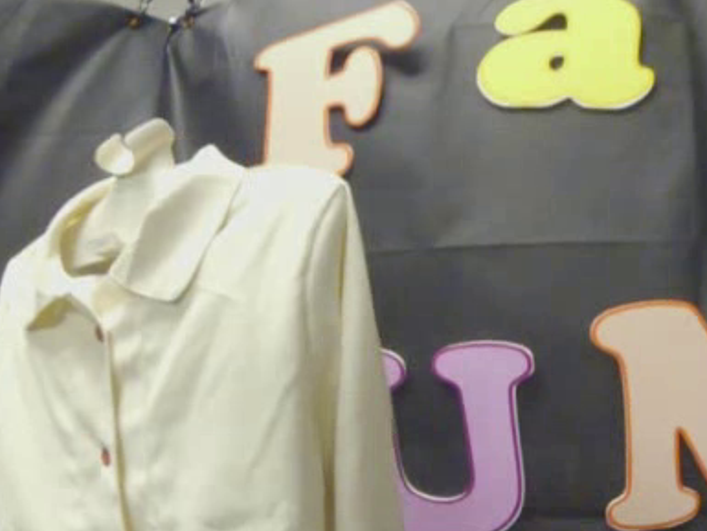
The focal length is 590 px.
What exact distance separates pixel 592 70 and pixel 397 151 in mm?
277

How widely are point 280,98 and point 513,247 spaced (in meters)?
0.46

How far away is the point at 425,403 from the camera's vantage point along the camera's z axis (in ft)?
2.38

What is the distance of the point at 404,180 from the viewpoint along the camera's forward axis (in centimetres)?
77.9

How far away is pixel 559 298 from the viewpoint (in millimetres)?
677

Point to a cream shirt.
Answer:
(197, 463)

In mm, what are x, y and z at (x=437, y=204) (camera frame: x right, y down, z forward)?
(103, -88, 755)

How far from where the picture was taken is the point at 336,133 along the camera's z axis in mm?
834

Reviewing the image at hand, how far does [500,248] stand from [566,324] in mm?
135

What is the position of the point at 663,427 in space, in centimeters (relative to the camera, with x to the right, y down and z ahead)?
(36.5, 21.9, 60.7)

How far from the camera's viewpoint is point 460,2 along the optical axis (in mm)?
801

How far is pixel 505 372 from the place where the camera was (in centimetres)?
69.0

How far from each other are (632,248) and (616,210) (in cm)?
5.9

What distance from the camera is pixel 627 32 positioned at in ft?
2.26

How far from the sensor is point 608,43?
69.6 cm
